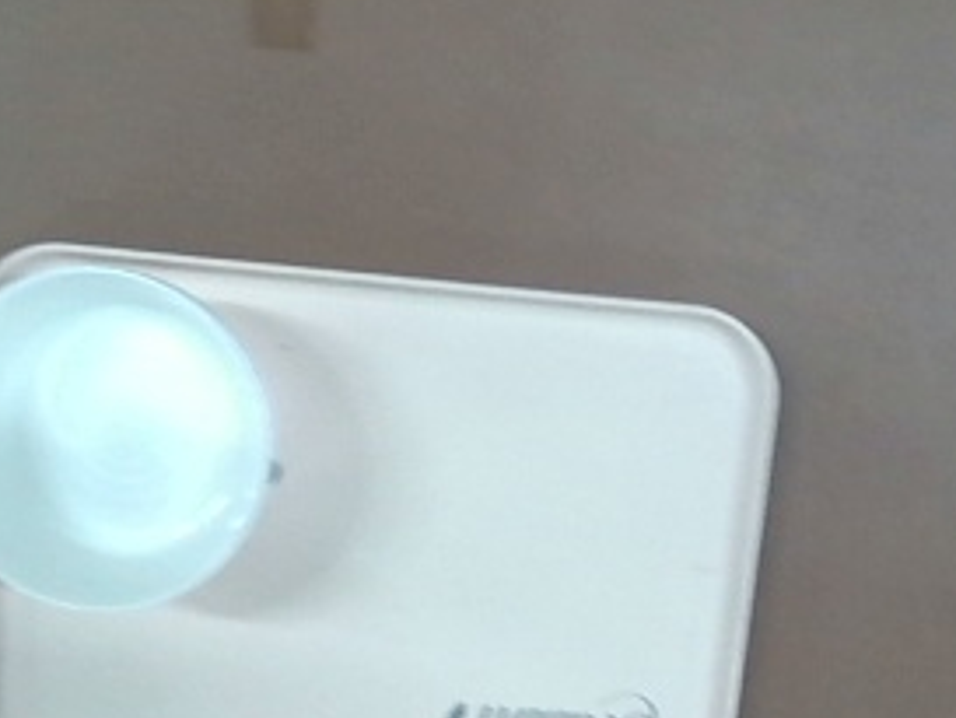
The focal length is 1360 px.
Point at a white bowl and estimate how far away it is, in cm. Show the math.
Pixel: (96, 418)
Edge pixels: (94, 267), (94, 607)
Span in pixels = 607 - 267 = 340 px
Physical span: about 12.0 cm
Distance from the camera = focal length * physical span / span in pixels = 1360 * 12.0 / 340 = 48.0 cm
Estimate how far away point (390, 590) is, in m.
0.539
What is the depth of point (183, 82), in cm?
50.2
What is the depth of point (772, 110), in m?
0.512
